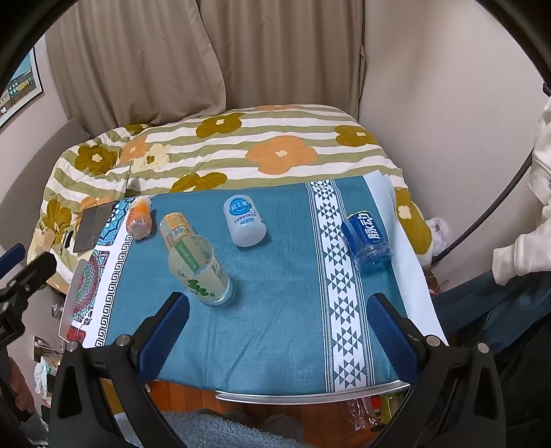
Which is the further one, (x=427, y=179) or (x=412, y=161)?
(x=412, y=161)

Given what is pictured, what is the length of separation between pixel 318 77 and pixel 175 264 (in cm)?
145.4

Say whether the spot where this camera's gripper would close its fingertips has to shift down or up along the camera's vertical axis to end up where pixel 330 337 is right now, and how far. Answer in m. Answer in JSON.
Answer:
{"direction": "down", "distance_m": 0.113}

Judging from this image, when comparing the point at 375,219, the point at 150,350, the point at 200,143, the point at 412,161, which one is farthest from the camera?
the point at 200,143

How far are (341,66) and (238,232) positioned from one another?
1412 millimetres

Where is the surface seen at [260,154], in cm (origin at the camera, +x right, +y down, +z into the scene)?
(-6.7, -34.2, 85.3)

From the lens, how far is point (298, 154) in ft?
2.745

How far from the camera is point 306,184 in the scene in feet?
1.558

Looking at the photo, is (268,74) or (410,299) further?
(268,74)

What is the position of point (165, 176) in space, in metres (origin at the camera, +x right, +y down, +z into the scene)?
(-0.499, -0.265, 0.839)

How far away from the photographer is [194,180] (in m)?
0.789

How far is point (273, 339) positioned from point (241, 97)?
1456 mm

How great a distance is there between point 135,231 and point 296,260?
0.330 m

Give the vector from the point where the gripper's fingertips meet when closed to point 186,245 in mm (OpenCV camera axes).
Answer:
(-120, -22, 136)

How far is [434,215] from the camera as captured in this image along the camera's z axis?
2.348 ft

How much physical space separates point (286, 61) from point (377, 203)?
1.216 metres

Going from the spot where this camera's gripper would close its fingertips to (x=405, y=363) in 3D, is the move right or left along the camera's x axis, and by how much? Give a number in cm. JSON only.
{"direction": "right", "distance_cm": 5.2}

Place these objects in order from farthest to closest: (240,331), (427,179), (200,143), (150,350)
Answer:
(200,143), (427,179), (240,331), (150,350)

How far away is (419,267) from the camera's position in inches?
10.38

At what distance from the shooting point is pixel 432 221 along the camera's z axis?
0.692 m

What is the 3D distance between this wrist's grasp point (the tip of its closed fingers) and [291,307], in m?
0.196

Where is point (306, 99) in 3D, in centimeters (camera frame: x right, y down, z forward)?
(21.2, -94.9, 125.1)

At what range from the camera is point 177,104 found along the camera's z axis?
3.747ft

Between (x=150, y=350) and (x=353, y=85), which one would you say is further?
(x=353, y=85)

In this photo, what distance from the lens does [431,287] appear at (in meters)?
0.699

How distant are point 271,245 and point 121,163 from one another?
1176mm

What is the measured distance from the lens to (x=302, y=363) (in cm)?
25.7
